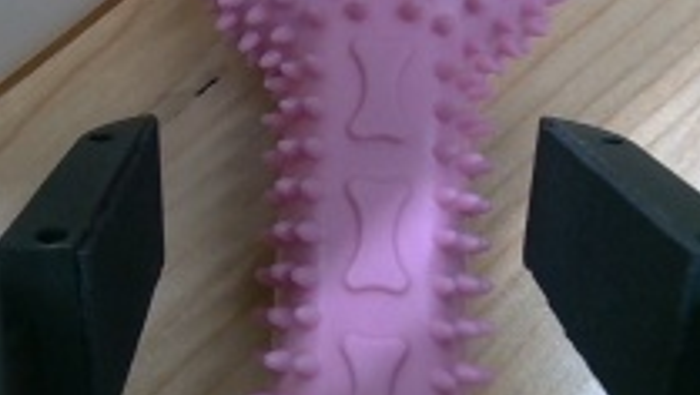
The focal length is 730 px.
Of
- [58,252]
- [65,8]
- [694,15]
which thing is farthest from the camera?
[694,15]

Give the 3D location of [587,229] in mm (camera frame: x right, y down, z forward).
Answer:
(27, 3, 88)

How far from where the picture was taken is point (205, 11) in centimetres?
13.2

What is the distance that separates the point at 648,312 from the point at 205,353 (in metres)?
0.072

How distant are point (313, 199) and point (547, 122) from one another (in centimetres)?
3.5

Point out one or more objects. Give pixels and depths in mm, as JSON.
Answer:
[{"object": "pink spiked bone toy", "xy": [373, 232], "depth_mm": 82}]

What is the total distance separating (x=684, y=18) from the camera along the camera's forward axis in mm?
134

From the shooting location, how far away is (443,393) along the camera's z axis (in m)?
0.080

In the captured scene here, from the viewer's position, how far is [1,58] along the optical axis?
0.112 metres

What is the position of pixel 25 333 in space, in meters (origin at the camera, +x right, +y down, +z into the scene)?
(-0.031, 0.013, 0.069)

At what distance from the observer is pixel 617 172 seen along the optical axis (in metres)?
0.085

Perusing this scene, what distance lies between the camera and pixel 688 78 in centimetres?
13.3

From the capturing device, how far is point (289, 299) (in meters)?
0.083

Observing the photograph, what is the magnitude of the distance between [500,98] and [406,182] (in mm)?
54

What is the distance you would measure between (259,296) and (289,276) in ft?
0.142

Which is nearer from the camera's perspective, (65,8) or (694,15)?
(65,8)

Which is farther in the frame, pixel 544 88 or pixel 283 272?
pixel 544 88

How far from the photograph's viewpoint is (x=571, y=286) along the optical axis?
0.092 metres
